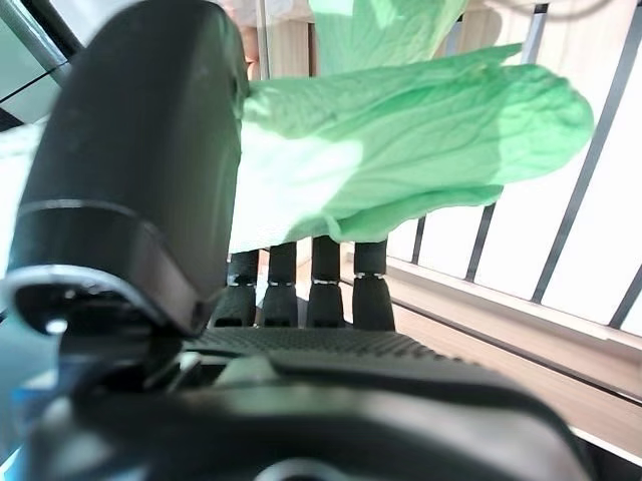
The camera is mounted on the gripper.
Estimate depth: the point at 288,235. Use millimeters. 126
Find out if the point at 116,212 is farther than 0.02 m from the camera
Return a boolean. True
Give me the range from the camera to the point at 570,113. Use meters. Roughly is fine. 0.10
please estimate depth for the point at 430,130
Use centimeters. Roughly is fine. 10
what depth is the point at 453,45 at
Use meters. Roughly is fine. 0.32
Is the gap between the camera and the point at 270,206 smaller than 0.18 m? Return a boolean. True
